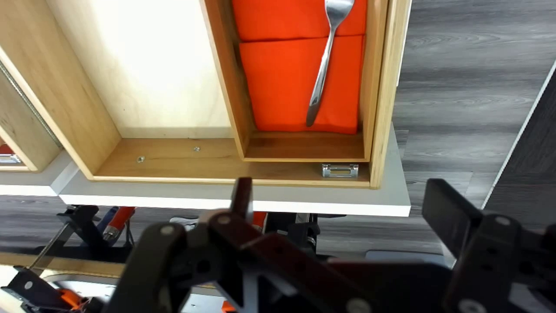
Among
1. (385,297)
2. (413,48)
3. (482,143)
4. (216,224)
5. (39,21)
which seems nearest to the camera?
(385,297)

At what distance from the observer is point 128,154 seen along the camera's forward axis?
18.08 inches

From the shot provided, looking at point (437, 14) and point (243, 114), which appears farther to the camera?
point (437, 14)

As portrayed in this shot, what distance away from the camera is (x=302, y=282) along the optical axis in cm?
7.8

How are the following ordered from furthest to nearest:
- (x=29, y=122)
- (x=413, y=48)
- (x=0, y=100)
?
(x=413, y=48), (x=29, y=122), (x=0, y=100)

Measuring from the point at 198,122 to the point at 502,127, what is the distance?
1.300 meters

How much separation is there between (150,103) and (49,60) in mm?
119

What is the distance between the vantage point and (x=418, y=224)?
1683mm

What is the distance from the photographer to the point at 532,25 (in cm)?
101.7

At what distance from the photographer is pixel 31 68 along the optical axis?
13.34 inches

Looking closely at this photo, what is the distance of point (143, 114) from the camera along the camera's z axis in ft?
1.481

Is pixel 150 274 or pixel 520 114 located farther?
pixel 520 114

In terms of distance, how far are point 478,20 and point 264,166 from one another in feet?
3.310

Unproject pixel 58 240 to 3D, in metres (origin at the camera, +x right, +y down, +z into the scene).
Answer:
(-0.305, 0.114, 0.439)

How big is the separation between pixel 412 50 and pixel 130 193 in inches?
41.18

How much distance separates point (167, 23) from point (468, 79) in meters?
1.143

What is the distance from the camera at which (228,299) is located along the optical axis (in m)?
0.109

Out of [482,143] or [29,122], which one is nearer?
[29,122]

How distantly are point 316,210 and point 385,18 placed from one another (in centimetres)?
21.4

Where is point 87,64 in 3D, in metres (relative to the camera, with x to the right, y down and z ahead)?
(-0.245, -0.118, 0.406)

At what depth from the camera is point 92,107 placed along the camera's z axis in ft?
1.397

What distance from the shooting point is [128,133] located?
18.93 inches

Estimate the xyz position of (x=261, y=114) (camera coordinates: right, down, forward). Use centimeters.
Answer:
(-2.3, -5.4, 39.8)
